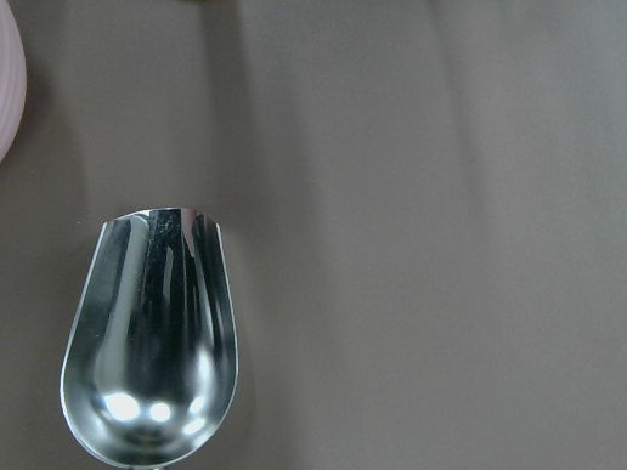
the spot at (362, 358) depth - 33.7 cm
Euclidean the spot at (41, 66)–the spot at (118, 282) - 15.4 cm
distance between the spot at (362, 358) and the spot at (309, 388) - 3.7 cm
distance from camera to the spot at (504, 396) - 32.9 cm
3D distance between the spot at (616, 449) and the spot at (169, 20) - 37.8 cm
the spot at (169, 20) camera depth - 36.1 cm
lens-to-spot at (616, 449) distance - 32.2 cm
the spot at (309, 388) observed depth - 33.8 cm
